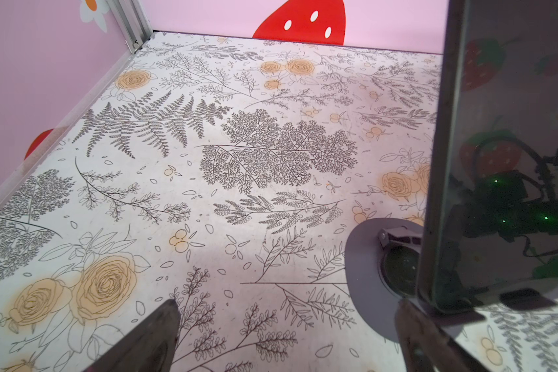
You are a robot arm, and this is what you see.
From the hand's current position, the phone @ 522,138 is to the right.
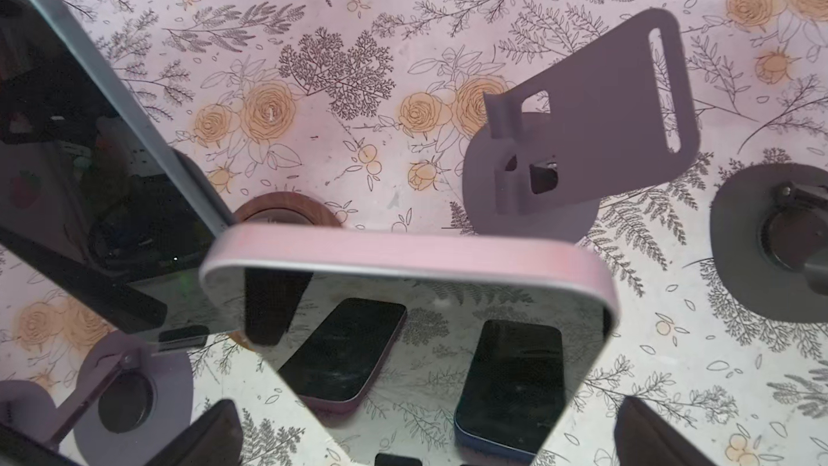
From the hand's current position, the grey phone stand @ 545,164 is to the right.
